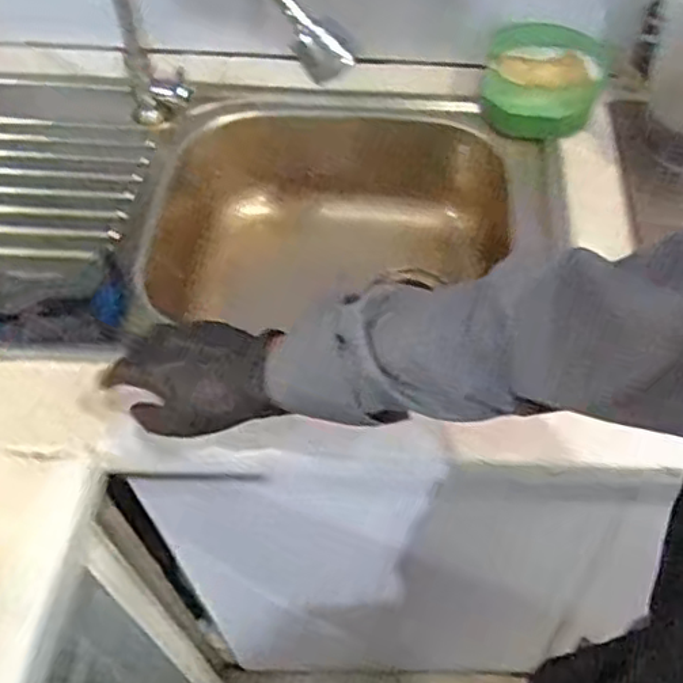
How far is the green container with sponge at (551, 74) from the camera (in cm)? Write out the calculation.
Edges: (480, 79), (606, 79)
True size: about 16.4 cm
Apparent size = 606 - 480 = 126 px
Focal length: about 770 px
Distance from the camera = focal length * true size / apparent size = 770 * 16.4 / 126 = 100.2 cm
